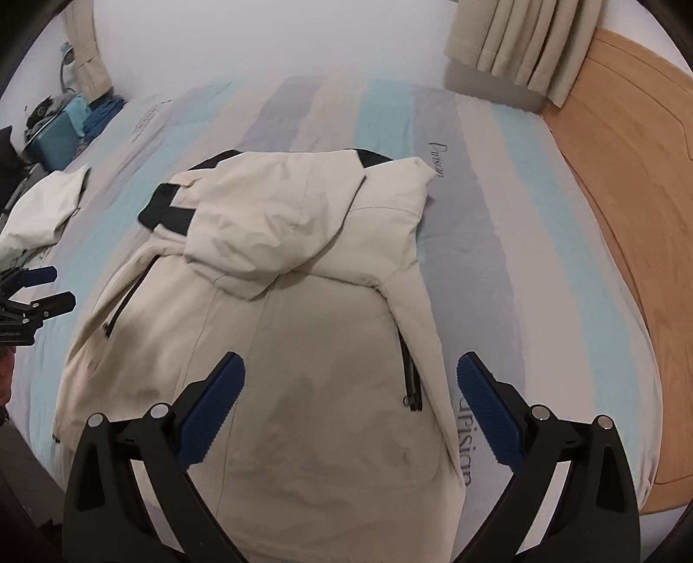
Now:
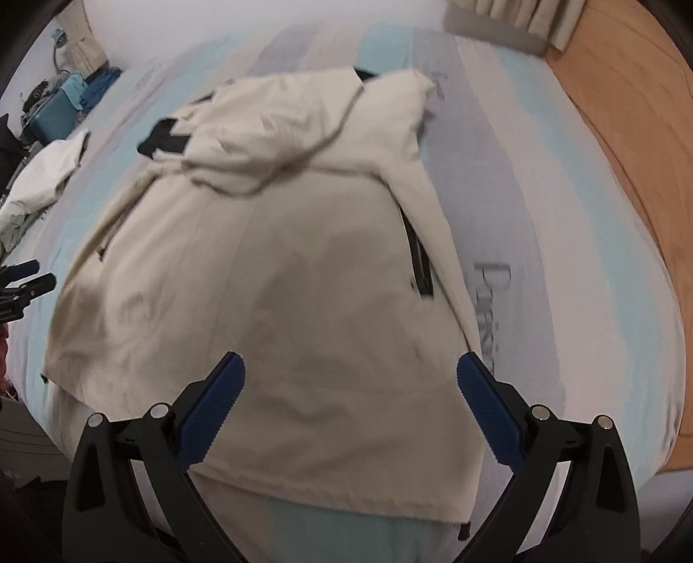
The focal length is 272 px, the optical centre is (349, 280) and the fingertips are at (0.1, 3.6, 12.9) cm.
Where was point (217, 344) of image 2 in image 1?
[233, 446]
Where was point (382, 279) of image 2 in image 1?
[378, 397]
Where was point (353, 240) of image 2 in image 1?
[353, 360]
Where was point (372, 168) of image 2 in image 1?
[372, 281]
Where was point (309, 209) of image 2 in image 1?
[312, 324]
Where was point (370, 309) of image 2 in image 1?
[367, 423]
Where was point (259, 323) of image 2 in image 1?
[270, 433]
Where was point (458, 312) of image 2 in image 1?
[442, 426]
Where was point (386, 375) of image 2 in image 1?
[379, 475]
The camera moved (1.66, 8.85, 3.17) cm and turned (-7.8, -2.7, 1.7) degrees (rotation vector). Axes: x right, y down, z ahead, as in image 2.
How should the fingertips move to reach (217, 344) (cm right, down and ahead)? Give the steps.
Match in image 1: (233, 446)
Lens distortion: too large to triangulate
Estimated depth ~ 22.9 cm
Right of the camera ~ -12.5 cm
Down from the camera ~ 6.0 cm
Offset = (right, down, depth) - fingertips = (-12.5, 6.0, 22.9) - (0.1, 3.6, 12.9) = (-12.6, 2.4, 10.0) cm
Would closing now pinch that exact spot? no
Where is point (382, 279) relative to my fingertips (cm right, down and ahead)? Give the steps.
Match in image 1: (378, 397)
Lens distortion: too large to triangulate
Estimated depth ~ 25.2 cm
Right of the camera = (x - centre x) * depth / focal length = (382 - 349) * 25.2 / 272 = 3.1 cm
Down from the camera = (y - centre y) * depth / focal length = (279 - 280) * 25.2 / 272 = -0.1 cm
Offset = (right, down, depth) - fingertips = (3.1, -0.1, 25.2) - (0.1, 3.6, 12.9) = (3.0, -3.7, 12.3) cm
Would closing now pinch that exact spot? no
